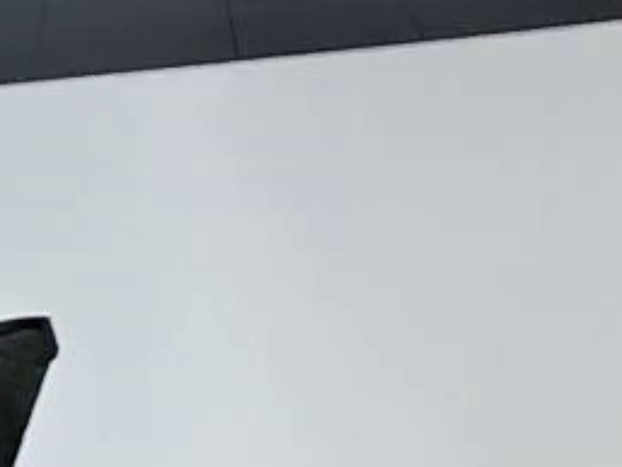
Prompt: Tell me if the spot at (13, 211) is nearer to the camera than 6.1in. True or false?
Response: False.

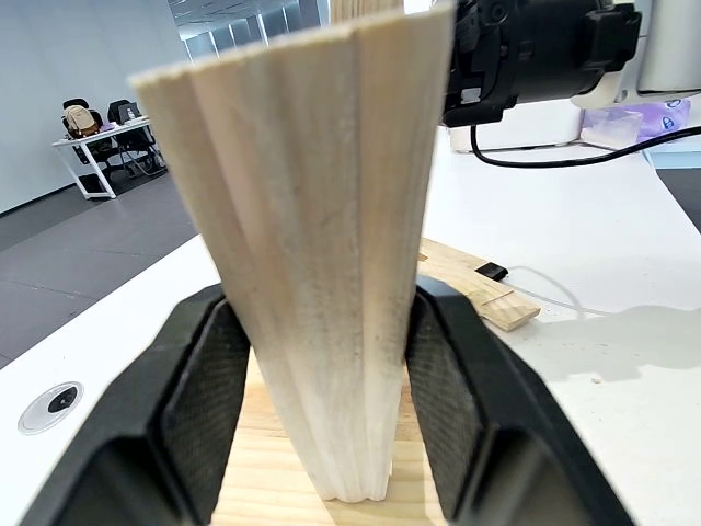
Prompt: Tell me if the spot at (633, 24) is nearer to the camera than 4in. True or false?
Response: False.

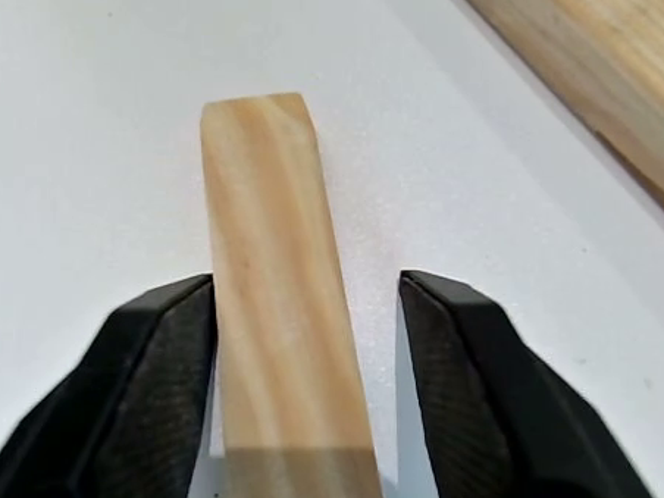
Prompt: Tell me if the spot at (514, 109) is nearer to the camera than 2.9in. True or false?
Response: False.

